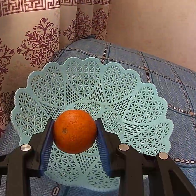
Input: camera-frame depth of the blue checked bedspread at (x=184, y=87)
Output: around 352mm
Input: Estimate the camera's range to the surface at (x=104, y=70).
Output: around 252mm
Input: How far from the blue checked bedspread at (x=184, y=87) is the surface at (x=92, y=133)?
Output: around 373mm
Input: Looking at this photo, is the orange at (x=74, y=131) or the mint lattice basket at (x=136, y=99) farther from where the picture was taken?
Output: the mint lattice basket
